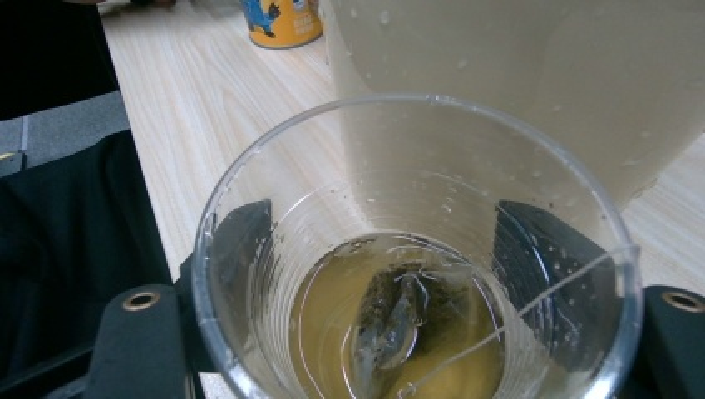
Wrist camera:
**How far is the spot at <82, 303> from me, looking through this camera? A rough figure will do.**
around 0.24 m

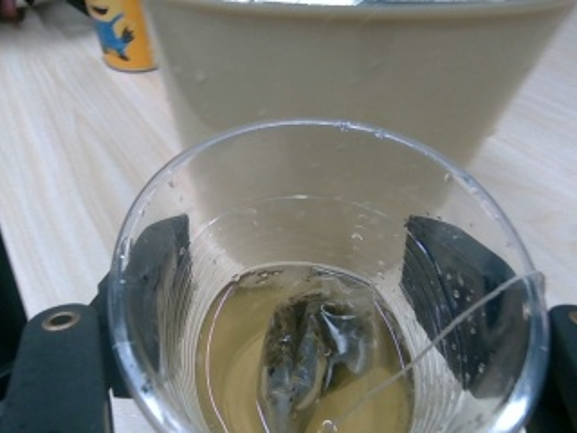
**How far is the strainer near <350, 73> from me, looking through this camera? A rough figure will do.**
around 0.11 m

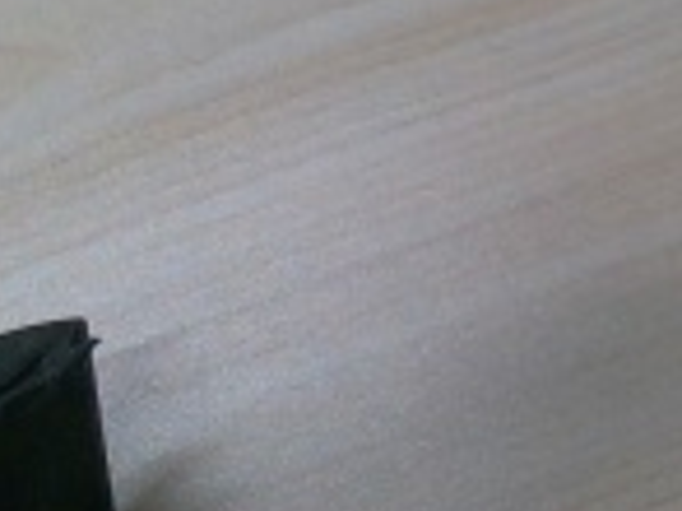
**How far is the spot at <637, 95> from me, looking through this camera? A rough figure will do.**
around 0.12 m

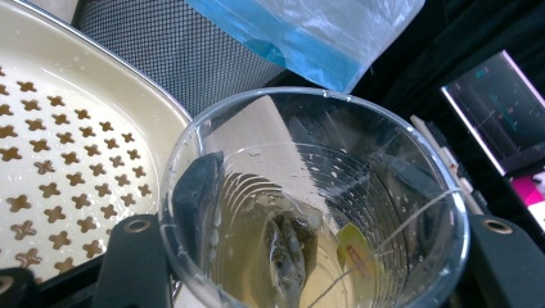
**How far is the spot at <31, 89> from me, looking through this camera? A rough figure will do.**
around 0.14 m

